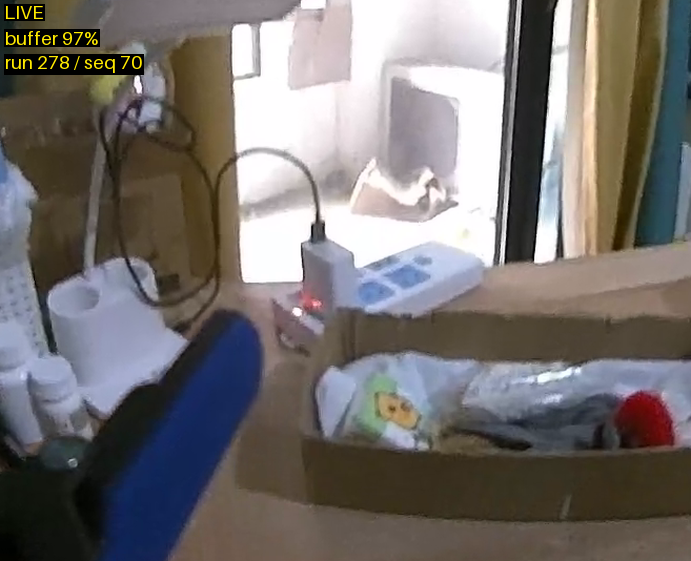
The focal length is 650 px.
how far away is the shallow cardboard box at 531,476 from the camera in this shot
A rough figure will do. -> Around 317 mm.
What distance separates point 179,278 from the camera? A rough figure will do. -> Around 577 mm.
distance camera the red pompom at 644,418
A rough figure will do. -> Around 314 mm.
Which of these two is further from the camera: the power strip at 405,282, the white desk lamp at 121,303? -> The power strip.
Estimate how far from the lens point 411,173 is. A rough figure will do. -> Around 2695 mm.
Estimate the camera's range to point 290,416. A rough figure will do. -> Around 447 mm.
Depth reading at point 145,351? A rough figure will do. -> Around 478 mm.
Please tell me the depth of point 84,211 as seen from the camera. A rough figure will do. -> Around 492 mm.
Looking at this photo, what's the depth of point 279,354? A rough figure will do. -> Around 514 mm.
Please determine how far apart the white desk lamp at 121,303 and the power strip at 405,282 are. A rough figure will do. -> Around 240 mm.
